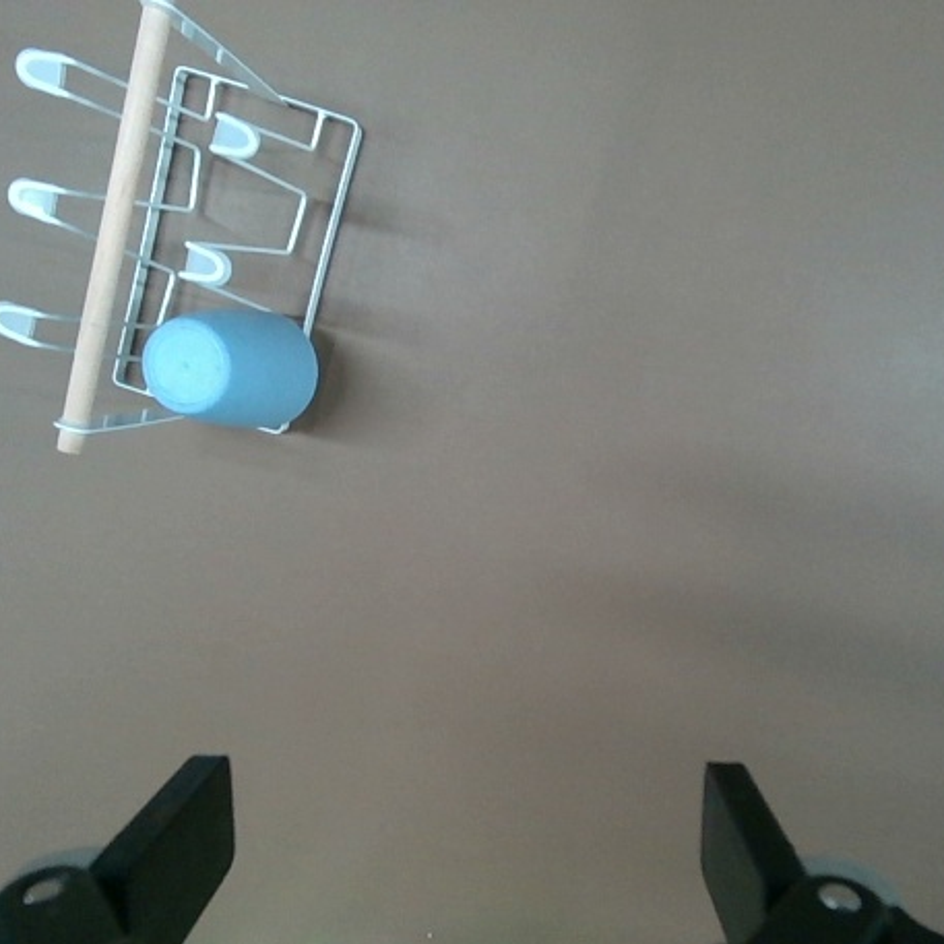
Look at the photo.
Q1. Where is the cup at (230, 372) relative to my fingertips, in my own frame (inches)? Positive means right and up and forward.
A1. (-5.9, 4.3, 11.4)

